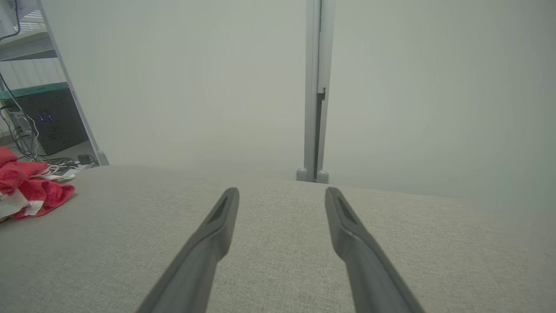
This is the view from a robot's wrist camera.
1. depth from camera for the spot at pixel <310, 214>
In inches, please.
approximately 12.5 in
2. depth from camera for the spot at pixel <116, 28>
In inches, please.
approximately 27.8 in
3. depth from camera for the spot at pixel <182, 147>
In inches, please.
approximately 34.1 in
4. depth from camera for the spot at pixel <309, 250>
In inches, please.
approximately 10.0 in
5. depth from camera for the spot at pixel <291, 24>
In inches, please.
approximately 22.3 in
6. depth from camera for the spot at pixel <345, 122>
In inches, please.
approximately 25.2 in
